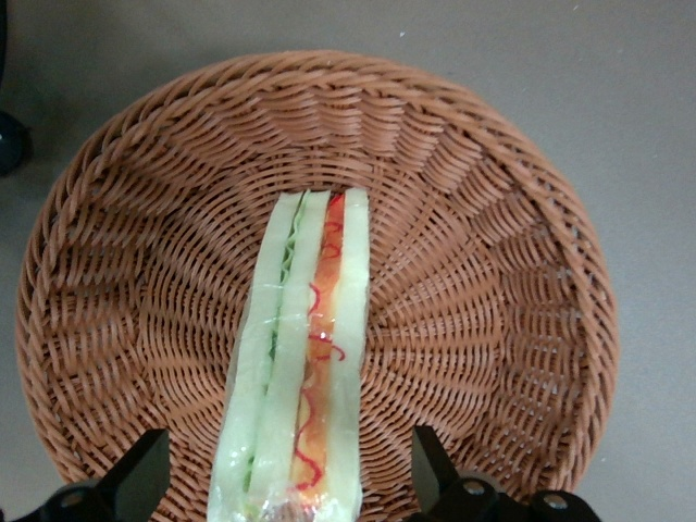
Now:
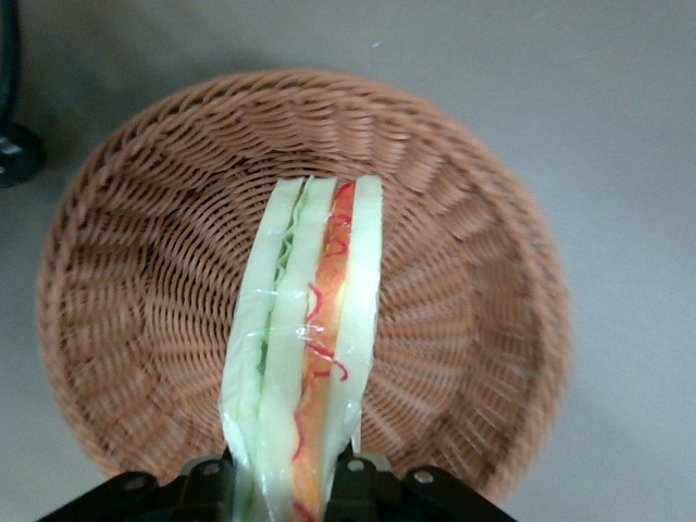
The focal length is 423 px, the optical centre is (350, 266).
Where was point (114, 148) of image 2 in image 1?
[112, 136]
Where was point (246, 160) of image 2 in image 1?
[258, 155]
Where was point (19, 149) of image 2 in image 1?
[3, 139]
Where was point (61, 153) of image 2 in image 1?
[49, 144]
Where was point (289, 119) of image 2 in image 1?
[311, 107]
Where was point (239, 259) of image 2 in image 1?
[247, 264]
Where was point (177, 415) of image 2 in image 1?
[172, 437]
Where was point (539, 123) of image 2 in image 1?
[574, 122]
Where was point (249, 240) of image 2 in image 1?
[258, 244]
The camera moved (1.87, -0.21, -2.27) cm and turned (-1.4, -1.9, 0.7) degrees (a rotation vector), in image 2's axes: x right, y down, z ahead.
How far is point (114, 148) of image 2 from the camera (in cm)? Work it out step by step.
In image 1: (112, 136)
Lens distortion: small
Without the rotation = (112, 136) rotated by (1.4, 1.9, -0.7) degrees = (127, 130)
Disparity in y = 130 - 148 = -18 px
Pixels from centre = 130 - 266 = -136 px
Depth = (focal length * move down - pixels from centre * move ahead) / disparity = (423 * (-0.21) - (-136) * (-2.27)) / (-18) = (-88.83 - 308.72) / (-18) = -397.55 / (-18) = 22.1 cm
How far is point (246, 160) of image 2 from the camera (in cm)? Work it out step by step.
In image 1: (258, 155)
Lens distortion: small
Without the rotation = (258, 155) rotated by (1.4, 1.9, -0.7) degrees = (271, 146)
Disparity in x = 271 - 246 = 25 px
Pixels from centre = 271 - 350 = -79 px
Depth = (focal length * move right - pixels from centre * move ahead) / disparity = (423 * 1.87 - (-79) * (-2.27)) / 25 = (791.01 - 179.33) / 25 = 611.68 / 25 = 24.5 cm
